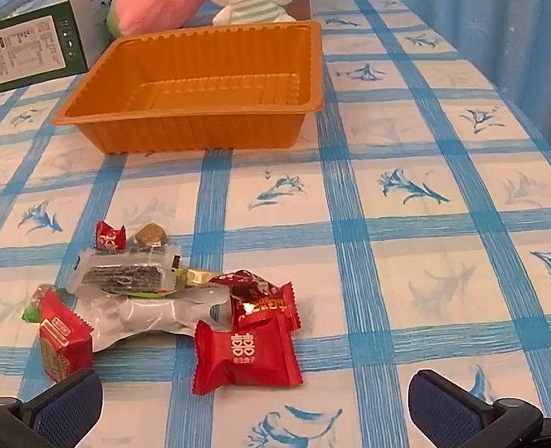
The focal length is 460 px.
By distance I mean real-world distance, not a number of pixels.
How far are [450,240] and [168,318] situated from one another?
23.0cm

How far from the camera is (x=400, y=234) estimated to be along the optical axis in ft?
1.24

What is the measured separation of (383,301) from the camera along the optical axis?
1.080ft

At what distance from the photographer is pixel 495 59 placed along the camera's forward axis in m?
0.87

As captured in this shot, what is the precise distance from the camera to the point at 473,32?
859 mm

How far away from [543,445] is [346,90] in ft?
1.73

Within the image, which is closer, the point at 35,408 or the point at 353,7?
the point at 35,408

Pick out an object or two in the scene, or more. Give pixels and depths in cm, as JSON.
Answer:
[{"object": "red candy packet", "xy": [244, 353], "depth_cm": 27.8}, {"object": "orange tray", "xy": [194, 128], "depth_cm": 45.6}]

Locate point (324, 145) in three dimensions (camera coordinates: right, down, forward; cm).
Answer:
(5.1, -8.1, 47.9)

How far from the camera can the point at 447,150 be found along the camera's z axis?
0.46m

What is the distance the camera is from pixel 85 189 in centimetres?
46.4

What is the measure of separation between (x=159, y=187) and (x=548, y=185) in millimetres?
384

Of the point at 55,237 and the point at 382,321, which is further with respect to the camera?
the point at 55,237

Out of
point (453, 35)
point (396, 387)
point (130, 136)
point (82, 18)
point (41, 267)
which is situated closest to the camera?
point (396, 387)

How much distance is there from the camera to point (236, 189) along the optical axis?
43.9 centimetres

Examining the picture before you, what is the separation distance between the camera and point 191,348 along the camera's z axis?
1.031ft

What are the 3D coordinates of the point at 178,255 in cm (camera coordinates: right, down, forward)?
(-7.4, 2.4, 35.7)

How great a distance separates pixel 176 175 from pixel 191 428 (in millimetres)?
266
